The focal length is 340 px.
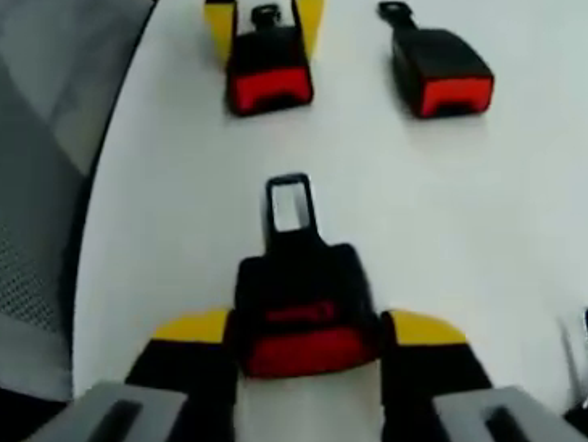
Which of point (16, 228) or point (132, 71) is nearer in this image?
point (16, 228)

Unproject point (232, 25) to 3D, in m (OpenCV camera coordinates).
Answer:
(-0.044, -0.136, 0.207)

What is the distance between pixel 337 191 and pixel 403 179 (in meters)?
0.04

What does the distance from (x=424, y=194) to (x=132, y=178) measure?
0.17m

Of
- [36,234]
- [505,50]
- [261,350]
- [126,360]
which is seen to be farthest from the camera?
[505,50]

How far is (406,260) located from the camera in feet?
0.48

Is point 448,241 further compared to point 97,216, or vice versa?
point 97,216

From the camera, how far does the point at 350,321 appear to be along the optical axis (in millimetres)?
111

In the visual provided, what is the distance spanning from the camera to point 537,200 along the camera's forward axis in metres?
0.15

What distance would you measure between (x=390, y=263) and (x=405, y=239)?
14 mm

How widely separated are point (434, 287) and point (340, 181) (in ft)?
0.23

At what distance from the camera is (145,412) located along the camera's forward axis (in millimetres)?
58

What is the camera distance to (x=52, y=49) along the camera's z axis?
0.659 ft

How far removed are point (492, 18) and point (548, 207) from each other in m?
0.21

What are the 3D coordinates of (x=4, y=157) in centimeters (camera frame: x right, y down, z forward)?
(-18.1, -2.9, 15.1)

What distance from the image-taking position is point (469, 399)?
61 mm

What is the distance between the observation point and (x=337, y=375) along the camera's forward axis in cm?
12.6

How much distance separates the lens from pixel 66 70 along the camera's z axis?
21.7cm

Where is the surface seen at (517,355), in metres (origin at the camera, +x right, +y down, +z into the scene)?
(0.094, 0.063, 0.115)

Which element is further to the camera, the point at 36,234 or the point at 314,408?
the point at 36,234

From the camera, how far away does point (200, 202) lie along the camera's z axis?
0.577 feet

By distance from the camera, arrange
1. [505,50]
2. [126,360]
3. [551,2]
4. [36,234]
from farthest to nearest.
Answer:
[551,2] > [505,50] > [36,234] > [126,360]

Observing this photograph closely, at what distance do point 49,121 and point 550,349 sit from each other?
329mm
